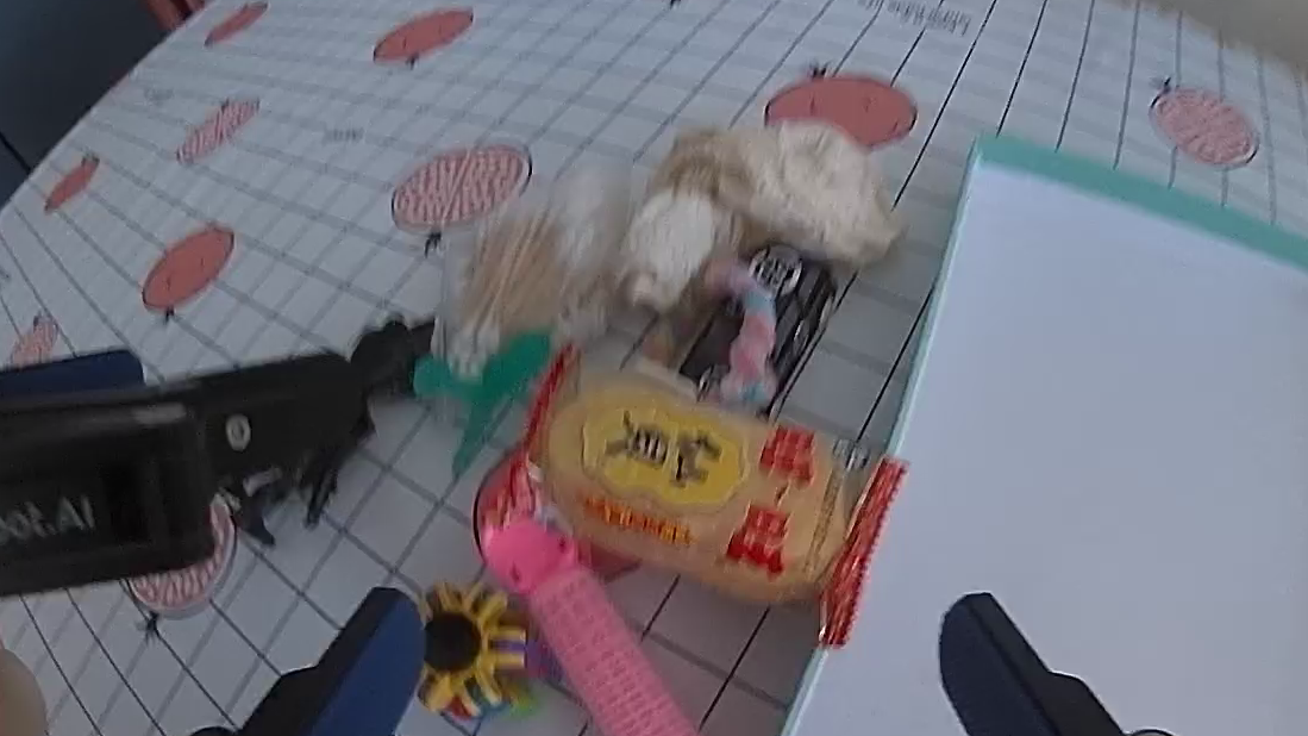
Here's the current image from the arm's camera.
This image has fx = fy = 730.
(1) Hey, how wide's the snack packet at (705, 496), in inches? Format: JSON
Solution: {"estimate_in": 1.7}
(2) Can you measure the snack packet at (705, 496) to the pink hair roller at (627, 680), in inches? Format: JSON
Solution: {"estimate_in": 2.1}
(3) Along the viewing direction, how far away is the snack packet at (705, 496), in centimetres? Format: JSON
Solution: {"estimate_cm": 17.5}
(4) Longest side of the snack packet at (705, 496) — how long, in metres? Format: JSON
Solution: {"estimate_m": 0.094}
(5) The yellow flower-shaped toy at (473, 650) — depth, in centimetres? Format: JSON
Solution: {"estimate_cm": 17.5}
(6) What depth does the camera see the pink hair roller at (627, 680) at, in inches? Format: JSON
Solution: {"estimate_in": 7.1}
